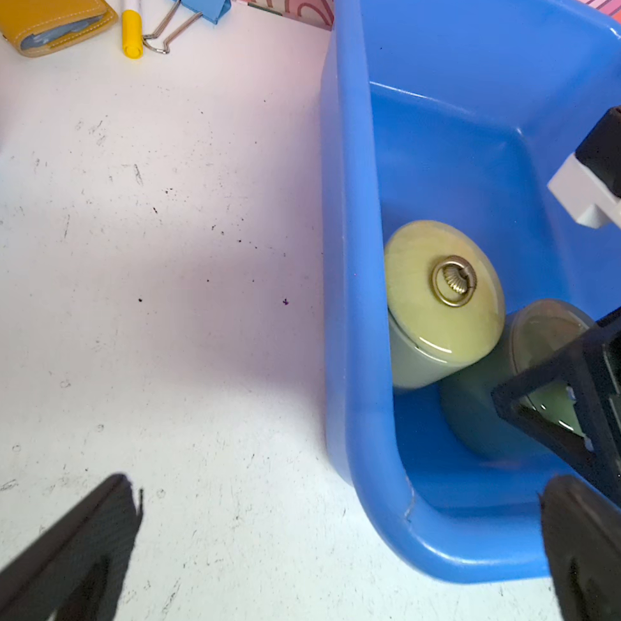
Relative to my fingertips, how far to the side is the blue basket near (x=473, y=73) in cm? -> 13.5 right
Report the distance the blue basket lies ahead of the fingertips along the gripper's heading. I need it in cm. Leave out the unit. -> 39.1
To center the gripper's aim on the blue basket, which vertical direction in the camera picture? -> up
